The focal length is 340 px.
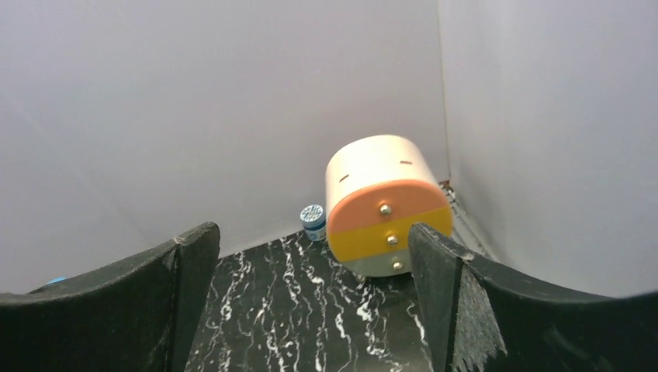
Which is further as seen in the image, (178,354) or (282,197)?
(282,197)

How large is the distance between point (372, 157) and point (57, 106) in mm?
615

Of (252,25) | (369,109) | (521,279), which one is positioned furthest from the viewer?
(369,109)

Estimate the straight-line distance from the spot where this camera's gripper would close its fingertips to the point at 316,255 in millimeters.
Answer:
683

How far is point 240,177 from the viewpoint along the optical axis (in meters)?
0.802

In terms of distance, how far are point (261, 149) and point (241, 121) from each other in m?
0.081

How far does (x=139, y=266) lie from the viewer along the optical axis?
0.299ft

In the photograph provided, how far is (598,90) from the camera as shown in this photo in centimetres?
33.4

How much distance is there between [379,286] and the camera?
2.306 ft

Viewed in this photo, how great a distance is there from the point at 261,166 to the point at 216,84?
0.685 ft

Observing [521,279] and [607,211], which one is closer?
[521,279]

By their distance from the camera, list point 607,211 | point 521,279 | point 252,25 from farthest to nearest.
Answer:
1. point 252,25
2. point 607,211
3. point 521,279

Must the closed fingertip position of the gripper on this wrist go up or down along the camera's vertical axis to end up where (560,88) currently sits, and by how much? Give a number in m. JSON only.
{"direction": "up", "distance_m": 0.134}

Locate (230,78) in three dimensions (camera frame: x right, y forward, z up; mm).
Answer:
(-198, 671, 222)

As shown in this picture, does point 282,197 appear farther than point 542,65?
Yes

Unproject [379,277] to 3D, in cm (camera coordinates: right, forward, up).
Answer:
(10.7, 71.9, -18.9)

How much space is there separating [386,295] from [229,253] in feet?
1.472

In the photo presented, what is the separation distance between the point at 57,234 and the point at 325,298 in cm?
65.5

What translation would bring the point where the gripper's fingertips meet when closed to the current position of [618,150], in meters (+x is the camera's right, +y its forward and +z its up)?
(0.298, 0.184, 0.056)

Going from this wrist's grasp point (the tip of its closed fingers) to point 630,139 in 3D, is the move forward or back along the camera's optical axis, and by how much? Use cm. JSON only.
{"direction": "forward", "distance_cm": 16.7}

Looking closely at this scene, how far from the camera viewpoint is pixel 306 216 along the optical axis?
830 millimetres

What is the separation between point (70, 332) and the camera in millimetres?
62

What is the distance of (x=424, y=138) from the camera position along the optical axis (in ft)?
2.653

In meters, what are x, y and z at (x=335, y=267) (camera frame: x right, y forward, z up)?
(0.014, 0.773, -0.180)

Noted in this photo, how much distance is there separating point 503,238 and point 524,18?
0.419 m

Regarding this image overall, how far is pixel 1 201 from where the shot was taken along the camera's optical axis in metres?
0.722

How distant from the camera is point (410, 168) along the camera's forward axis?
58.4 centimetres
